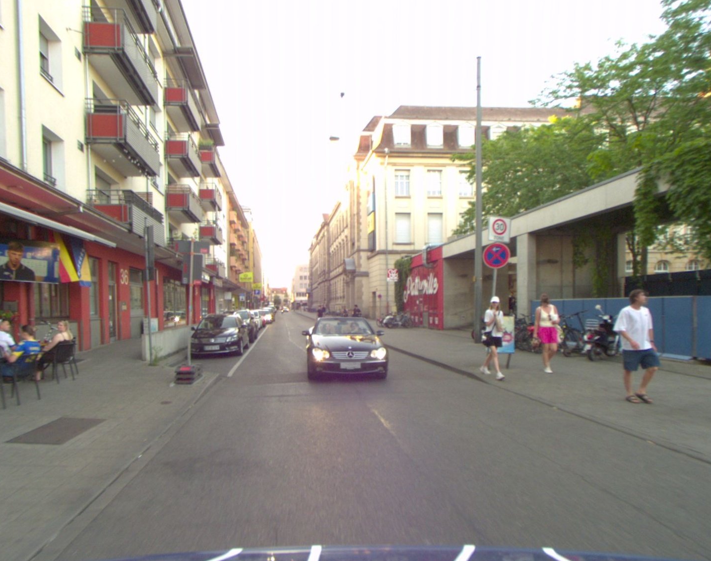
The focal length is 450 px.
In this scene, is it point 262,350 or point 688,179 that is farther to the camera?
point 262,350

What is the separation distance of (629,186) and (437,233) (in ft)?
118

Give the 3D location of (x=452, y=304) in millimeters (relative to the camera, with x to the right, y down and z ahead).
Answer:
(5491, 1480, 26950)

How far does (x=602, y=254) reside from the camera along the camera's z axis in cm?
1905

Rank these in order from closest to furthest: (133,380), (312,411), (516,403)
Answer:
1. (312,411)
2. (516,403)
3. (133,380)

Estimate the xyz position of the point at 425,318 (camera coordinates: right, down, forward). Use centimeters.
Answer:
(451, 264, 3033)

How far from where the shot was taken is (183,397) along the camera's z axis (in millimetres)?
8244

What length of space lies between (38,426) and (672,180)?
13.9 metres

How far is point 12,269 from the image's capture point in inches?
367

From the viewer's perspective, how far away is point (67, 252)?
12378 mm

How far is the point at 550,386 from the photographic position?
945 centimetres

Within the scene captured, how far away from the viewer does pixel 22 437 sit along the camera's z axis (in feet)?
17.9

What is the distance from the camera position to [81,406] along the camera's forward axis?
285 inches

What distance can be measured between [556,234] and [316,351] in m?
13.1

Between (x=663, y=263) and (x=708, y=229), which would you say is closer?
(x=708, y=229)

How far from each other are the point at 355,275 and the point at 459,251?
1172 inches

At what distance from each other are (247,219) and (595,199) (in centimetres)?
6165

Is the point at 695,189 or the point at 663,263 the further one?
the point at 663,263

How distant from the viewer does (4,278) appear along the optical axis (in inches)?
363

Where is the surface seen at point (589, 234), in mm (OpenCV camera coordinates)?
(7766, -1473, 16209)

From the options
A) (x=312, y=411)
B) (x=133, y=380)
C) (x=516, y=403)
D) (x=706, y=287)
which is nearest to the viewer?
(x=312, y=411)

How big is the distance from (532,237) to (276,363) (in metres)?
10.9

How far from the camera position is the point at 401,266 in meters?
35.3
